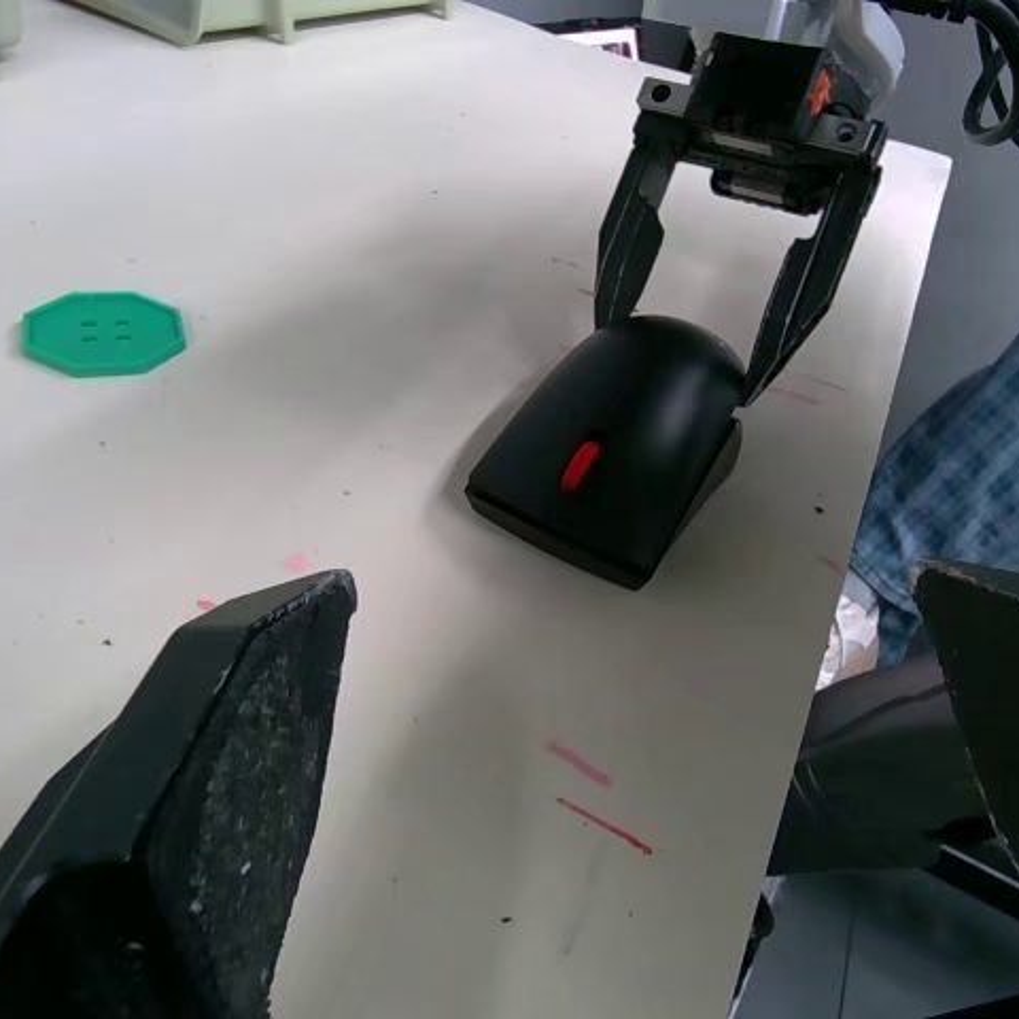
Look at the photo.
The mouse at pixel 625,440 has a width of 62 mm.
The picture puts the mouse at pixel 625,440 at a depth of 239 mm.
